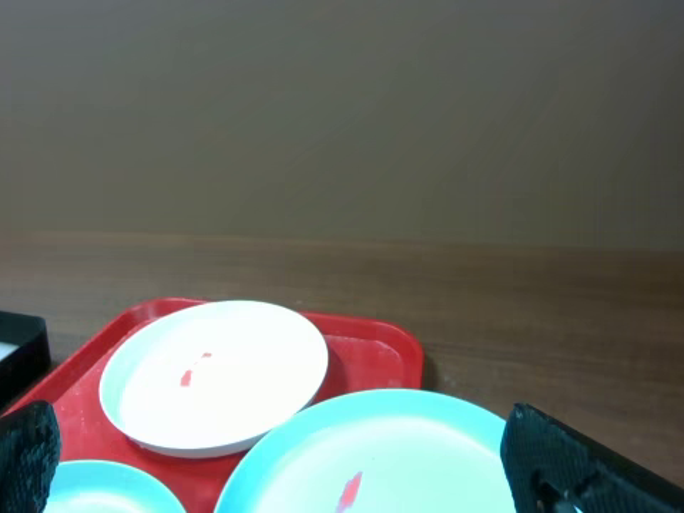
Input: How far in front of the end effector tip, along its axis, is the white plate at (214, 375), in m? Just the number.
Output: 0.242
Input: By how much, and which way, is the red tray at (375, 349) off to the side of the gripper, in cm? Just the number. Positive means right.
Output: 8.2
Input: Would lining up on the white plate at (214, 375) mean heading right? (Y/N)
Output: N
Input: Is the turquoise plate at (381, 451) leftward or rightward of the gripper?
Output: right
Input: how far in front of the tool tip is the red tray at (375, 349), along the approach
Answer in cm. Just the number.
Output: 26.6
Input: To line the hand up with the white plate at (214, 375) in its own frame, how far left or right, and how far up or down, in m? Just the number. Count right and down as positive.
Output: [-0.058, 0.185]
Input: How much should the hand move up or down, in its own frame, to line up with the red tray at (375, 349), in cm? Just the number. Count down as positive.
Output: 17.5
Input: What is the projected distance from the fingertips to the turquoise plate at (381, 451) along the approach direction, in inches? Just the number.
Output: 5.9
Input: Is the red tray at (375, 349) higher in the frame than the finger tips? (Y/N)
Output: Y
